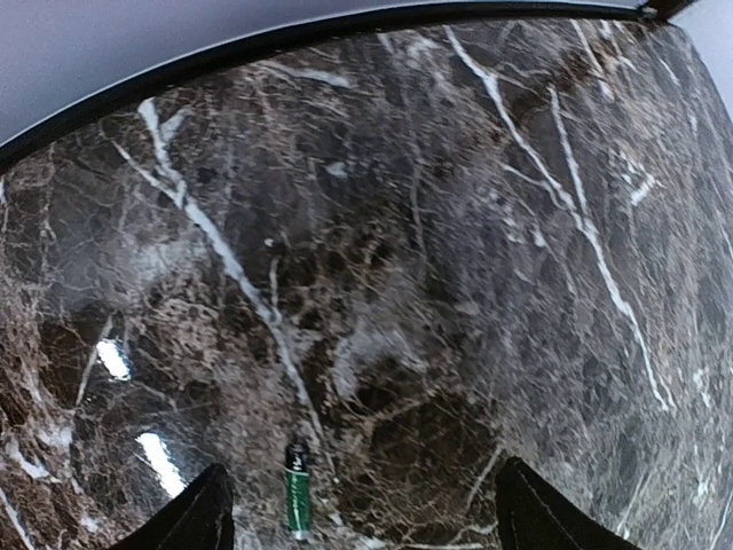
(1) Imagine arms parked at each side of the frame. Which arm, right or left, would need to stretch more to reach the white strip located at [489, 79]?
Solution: left
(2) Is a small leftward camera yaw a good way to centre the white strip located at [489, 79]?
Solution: no
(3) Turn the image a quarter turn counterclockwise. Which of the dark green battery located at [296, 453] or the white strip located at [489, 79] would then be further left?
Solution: the white strip
